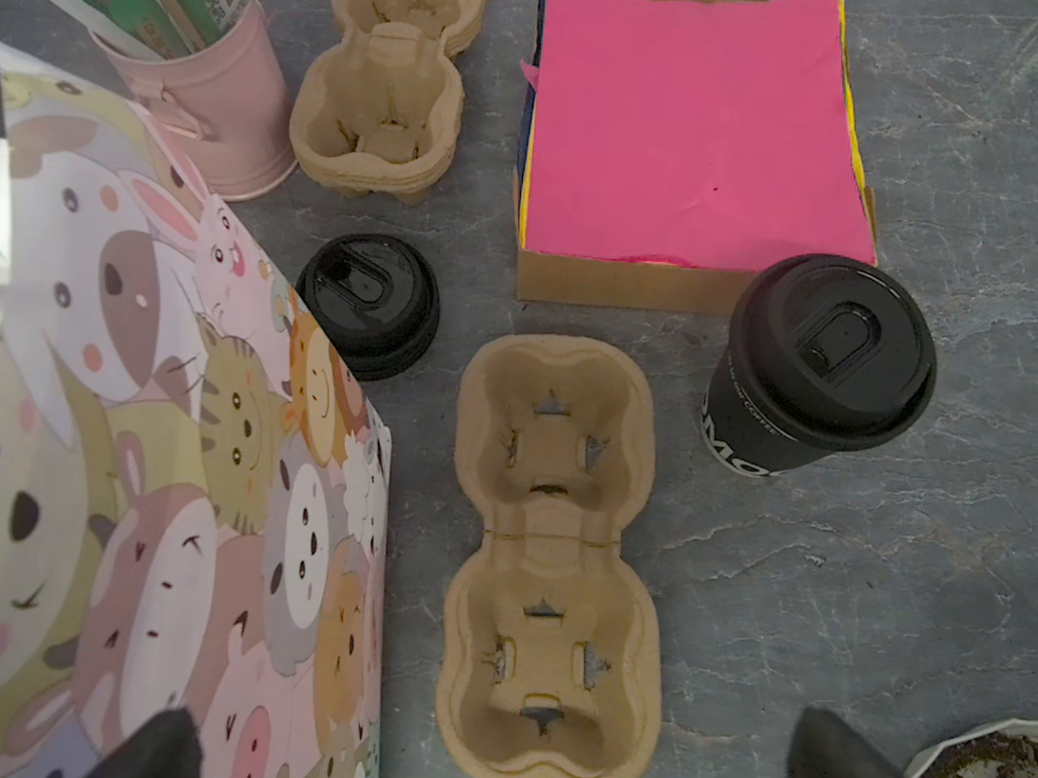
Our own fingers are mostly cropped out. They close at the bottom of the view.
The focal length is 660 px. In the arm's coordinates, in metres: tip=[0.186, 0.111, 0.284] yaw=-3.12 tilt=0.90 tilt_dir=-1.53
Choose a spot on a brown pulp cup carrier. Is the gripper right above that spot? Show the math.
Brown pulp cup carrier: pixel (546, 558)
Going straight down, the gripper lands at: (501, 724)
Offset right in the image ≈ 0.024 m
Offset up in the image ≈ 0.072 m
Image right, in the arm's axes = (cos(yaw), sin(yaw)) = (cos(-3.12), sin(-3.12)) = (-1.000, -0.022)
Image up, in the arm's axes = (-sin(yaw), cos(yaw)) = (0.022, -1.000)
Move = offset right × image right + offset up × image up = 0.024 × (-1.000, -0.022) + 0.072 × (0.022, -1.000) = (-0.022, -0.073) m
Goal = tip + move = (0.186, 0.111) + (-0.022, -0.073) = (0.164, 0.038) m
Distance to move = √((-0.022)² + (-0.073)²) = 0.076 m
Lined up (within 0.02 m)? 0.076 ≥ 0.02, so no
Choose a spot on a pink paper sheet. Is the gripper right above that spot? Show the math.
Pink paper sheet: pixel (687, 125)
Going straight down, the gripper lands at: (501, 724)
Offset right in the image ≈ 0.121 m
Offset up in the image ≈ 0.327 m
Image right, in the arm's axes = (cos(yaw), sin(yaw)) = (cos(-3.12), sin(-3.12)) = (-1.000, -0.022)
Image up, in the arm's axes = (-sin(yaw), cos(yaw)) = (0.022, -1.000)
Move = offset right × image right + offset up × image up = 0.121 × (-1.000, -0.022) + 0.327 × (0.022, -1.000) = (-0.114, -0.330) m
Goal = tip + move = (0.186, 0.111) + (-0.114, -0.330) = (0.072, -0.219) m
Distance to move = √((-0.114)² + (-0.330)²) = 0.349 m
Lined up (within 0.02 m)? 0.349 ≥ 0.02, so no
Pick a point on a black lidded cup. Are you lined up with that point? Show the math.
Black lidded cup: pixel (814, 363)
Going straight down, the gripper lands at: (501, 724)
Offset right in the image ≈ 0.139 m
Offset up in the image ≈ 0.137 m
Image right, in the arm's axes = (cos(yaw), sin(yaw)) = (cos(-3.12), sin(-3.12)) = (-1.000, -0.022)
Image up, in the arm's axes = (-sin(yaw), cos(yaw)) = (0.022, -1.000)
Move = offset right × image right + offset up × image up = 0.139 × (-1.000, -0.022) + 0.137 × (0.022, -1.000) = (-0.136, -0.140) m
Goal = tip + move = (0.186, 0.111) + (-0.136, -0.140) = (0.050, -0.029) m
Distance to move = √((-0.136)² + (-0.140)²) = 0.195 m
Lined up (within 0.02 m)? 0.195 ≥ 0.02, so no
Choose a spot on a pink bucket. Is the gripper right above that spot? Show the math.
Pink bucket: pixel (210, 105)
Going straight down, the gripper lands at: (501, 724)
Offset right in the image ≈ -0.173 m
Offset up in the image ≈ 0.310 m
Image right, in the arm's axes = (cos(yaw), sin(yaw)) = (cos(-3.12), sin(-3.12)) = (-1.000, -0.022)
Image up, in the arm's axes = (-sin(yaw), cos(yaw)) = (0.022, -1.000)
Move = offset right × image right + offset up × image up = -0.173 × (-1.000, -0.022) + 0.310 × (0.022, -1.000) = (0.180, -0.306) m
Goal = tip + move = (0.186, 0.111) + (0.180, -0.306) = (0.366, -0.195) m
Distance to move = √(0.180² + (-0.306)²) = 0.355 m
Lined up (within 0.02 m)? 0.355 ≥ 0.02, so no
